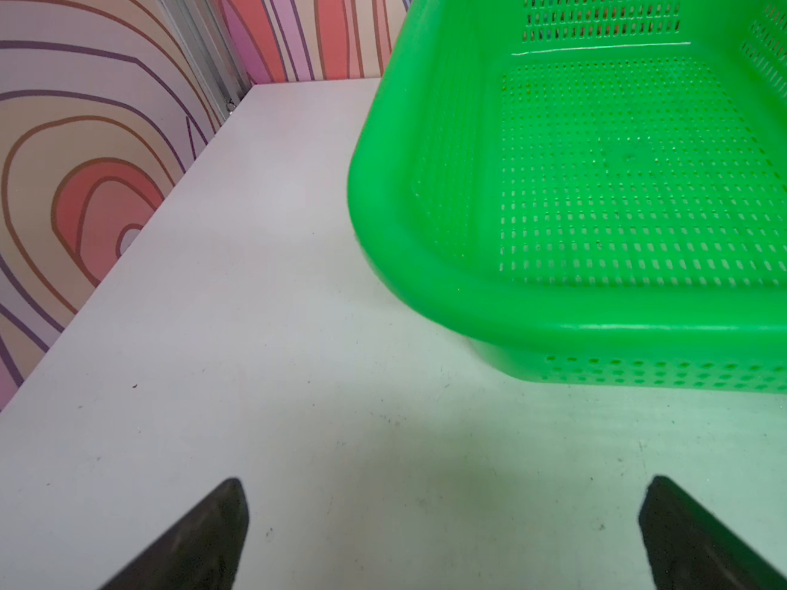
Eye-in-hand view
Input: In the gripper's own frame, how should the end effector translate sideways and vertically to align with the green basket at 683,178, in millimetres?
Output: right 153 mm and up 24 mm
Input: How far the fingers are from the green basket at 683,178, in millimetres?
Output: about 243 mm
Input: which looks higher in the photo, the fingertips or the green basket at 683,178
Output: the green basket at 683,178
